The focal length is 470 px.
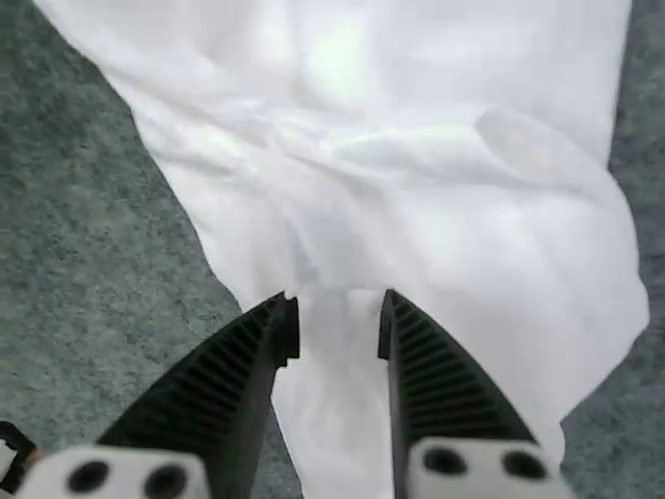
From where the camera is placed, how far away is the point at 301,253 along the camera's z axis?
13.6 cm

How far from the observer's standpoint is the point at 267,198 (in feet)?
0.43

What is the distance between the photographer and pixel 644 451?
174 millimetres

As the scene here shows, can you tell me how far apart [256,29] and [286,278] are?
0.221 feet

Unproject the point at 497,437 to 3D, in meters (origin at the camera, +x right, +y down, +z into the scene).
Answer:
(0.029, 0.033, 0.081)

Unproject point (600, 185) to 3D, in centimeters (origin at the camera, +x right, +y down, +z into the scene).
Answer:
(7.0, -1.5, 12.1)

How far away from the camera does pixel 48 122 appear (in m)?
0.13

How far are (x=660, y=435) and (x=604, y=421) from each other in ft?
0.07

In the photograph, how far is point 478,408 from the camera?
0.09 meters

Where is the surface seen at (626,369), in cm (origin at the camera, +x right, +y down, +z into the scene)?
(9.8, 4.2, 15.5)

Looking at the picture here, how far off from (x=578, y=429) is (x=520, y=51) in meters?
0.14

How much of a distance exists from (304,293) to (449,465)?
75mm

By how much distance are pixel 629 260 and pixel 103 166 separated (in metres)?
0.15

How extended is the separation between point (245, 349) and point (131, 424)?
2.9cm

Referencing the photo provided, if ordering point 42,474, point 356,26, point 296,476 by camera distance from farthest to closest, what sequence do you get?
point 296,476 > point 356,26 > point 42,474

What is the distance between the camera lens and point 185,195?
0.440ft

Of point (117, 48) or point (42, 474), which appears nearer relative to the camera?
point (42, 474)

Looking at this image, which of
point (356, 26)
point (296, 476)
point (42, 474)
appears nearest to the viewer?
point (42, 474)

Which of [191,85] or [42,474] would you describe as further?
[191,85]

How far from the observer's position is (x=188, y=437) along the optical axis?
83 mm

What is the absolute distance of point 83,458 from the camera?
0.07 m

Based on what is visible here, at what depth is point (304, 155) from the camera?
12.4 centimetres

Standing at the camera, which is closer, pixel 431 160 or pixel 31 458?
pixel 431 160
